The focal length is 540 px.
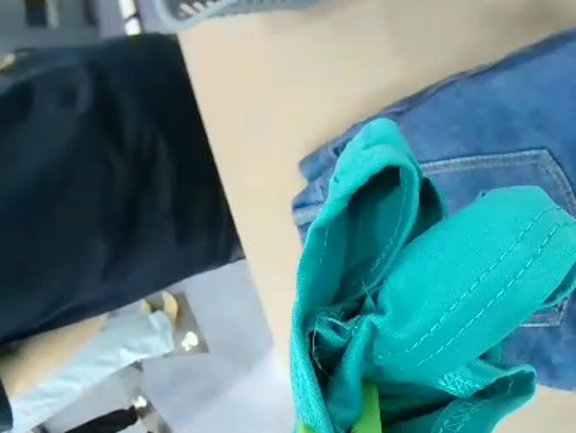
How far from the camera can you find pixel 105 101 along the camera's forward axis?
53.3 cm

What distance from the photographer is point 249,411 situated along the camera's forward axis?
2121 mm

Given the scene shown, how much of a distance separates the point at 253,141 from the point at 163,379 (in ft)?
7.320

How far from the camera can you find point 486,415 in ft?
0.412

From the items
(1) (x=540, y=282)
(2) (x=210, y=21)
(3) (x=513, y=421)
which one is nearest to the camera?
(1) (x=540, y=282)

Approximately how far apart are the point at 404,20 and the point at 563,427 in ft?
1.156

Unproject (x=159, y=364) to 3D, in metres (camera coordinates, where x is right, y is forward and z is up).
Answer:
(-0.617, 2.473, -0.699)

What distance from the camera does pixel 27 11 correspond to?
4.621ft

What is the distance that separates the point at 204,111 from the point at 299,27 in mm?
150

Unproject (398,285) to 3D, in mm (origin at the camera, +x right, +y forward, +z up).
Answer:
(25, 123, -16)

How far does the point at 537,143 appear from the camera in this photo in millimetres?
306

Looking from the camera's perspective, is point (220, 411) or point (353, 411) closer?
point (353, 411)

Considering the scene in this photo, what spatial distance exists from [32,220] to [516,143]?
41.3cm

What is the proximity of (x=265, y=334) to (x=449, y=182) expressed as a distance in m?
1.622

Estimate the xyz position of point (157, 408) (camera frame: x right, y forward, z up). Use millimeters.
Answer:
(-684, 2648, -986)

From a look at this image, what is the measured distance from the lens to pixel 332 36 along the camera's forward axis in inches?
16.64

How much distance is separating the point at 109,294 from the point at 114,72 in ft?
0.770

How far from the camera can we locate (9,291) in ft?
1.478

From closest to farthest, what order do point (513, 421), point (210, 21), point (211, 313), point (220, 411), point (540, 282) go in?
point (540, 282), point (513, 421), point (210, 21), point (211, 313), point (220, 411)

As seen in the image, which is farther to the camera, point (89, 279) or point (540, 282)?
point (89, 279)

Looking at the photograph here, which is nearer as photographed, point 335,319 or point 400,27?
point 335,319

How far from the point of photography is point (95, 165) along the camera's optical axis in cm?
51.4

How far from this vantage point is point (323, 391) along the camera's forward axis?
0.120m
